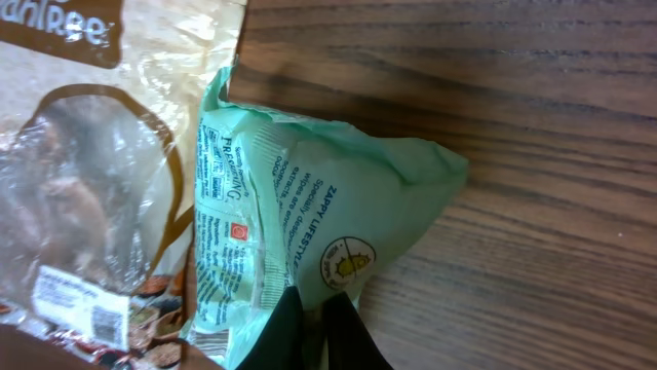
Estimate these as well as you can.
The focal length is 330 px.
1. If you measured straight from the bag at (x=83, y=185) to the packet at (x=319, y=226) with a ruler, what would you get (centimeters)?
About 13.1 cm apart.
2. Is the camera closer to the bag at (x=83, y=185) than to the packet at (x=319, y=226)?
No.
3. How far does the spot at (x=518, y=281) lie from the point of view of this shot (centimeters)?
The depth is 12.1 cm.
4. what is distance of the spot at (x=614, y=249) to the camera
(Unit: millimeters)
109 mm, roughly.
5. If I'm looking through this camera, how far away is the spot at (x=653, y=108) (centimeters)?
The spot at (x=653, y=108) sits about 9.6 cm away.
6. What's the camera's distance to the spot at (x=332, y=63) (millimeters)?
It's roughly 124 mm from the lens.
